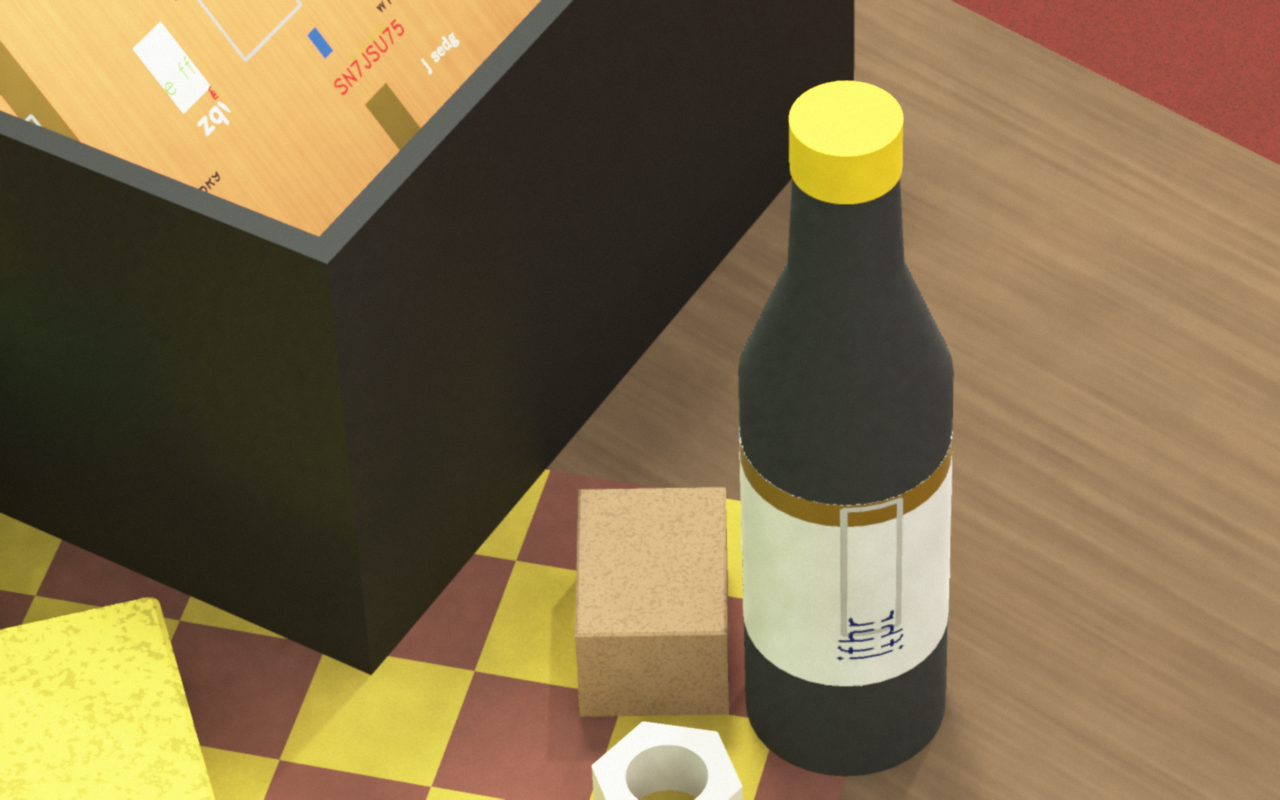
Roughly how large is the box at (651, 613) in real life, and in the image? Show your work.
True size ≈ 7.0 cm
Opposite edges: (650, 488), (652, 715)
Size in pixels = sqrt((652 - 650)^2 + (715 - 488)^2) = 227 px
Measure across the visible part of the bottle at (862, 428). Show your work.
True size ≈ 5.9 cm
Opposite edges: (739, 428), (952, 428)
Size in pixels = 952 - 739 = 213 px
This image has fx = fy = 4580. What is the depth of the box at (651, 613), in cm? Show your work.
Depth = focal length * true size / size in pixels = 4580 * 7.0 / 227 = 141.2 cm
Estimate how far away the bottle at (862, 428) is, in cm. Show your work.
Depth = focal length * true size / size in pixels = 4580 * 5.9 / 213 = 126.9 cm
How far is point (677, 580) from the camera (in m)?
1.359
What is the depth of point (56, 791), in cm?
131.0
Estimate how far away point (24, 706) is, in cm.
133.4
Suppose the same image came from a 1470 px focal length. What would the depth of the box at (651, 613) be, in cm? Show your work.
Depth = focal length * true size / size in pixels = 1470 * 7.0 / 227 = 45.3 cm
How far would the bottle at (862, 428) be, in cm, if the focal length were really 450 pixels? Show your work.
Depth = focal length * true size / size in pixels = 450 * 5.9 / 213 = 12.5 cm
